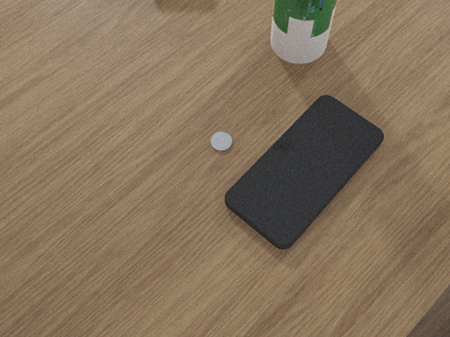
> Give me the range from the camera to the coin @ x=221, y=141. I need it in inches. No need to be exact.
20
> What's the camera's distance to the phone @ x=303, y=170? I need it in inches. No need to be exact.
19
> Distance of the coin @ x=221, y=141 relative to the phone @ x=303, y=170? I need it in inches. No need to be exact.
3
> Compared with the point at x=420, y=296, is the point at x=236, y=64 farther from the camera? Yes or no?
yes
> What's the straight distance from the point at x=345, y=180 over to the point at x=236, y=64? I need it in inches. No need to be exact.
7
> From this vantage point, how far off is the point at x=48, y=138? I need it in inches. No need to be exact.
20
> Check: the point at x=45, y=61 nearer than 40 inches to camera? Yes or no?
yes
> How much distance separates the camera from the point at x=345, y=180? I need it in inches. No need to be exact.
19
